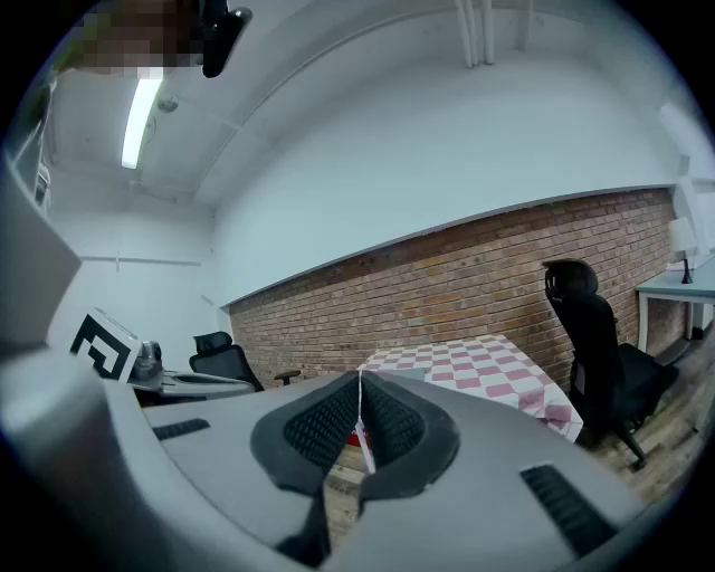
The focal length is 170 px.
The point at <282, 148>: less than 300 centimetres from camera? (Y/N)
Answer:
Y.
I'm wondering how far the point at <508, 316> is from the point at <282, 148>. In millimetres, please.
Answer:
roughly 2487 millimetres
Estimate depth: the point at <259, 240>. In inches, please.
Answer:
Estimated at 60.9 inches.
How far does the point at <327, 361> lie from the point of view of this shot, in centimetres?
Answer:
Maybe 133.8 centimetres.
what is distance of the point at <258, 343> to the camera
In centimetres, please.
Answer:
It's 180.4 centimetres away.
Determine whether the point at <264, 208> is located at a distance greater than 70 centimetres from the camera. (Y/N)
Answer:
Y.
